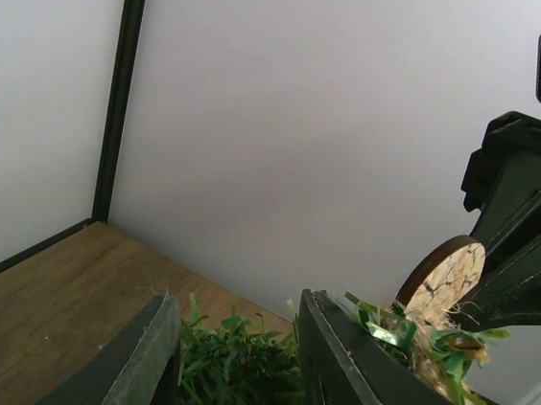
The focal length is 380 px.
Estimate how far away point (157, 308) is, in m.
0.083
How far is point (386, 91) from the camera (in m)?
0.635
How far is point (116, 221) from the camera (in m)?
0.949
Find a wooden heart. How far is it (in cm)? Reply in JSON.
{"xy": [448, 273], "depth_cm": 11.9}
